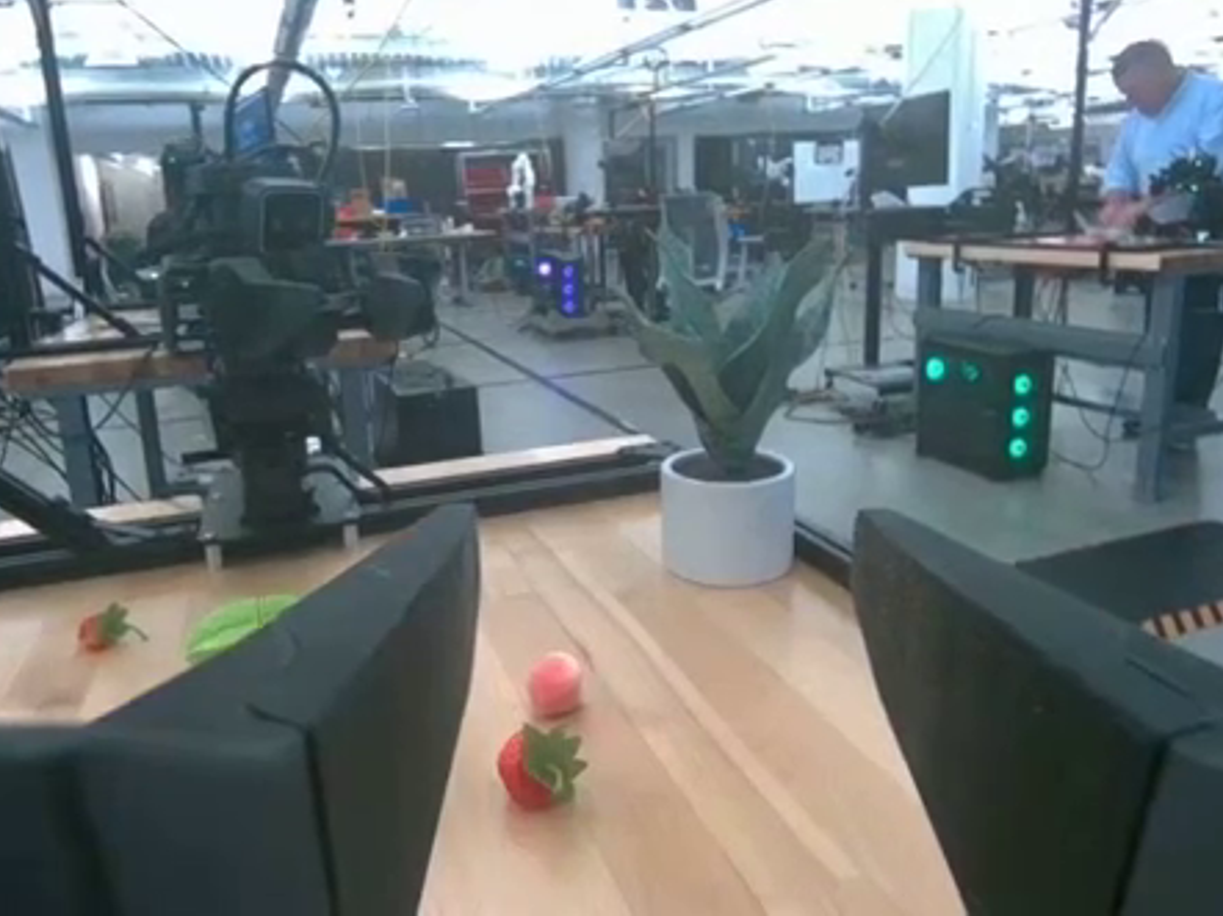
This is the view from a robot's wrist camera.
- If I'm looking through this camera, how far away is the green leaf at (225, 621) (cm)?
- The green leaf at (225, 621) sits about 53.2 cm away.
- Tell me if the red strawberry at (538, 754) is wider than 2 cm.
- Yes.
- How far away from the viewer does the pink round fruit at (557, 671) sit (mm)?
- Looks like 480 mm.
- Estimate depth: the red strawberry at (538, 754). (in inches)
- Maybe 15.8 in.
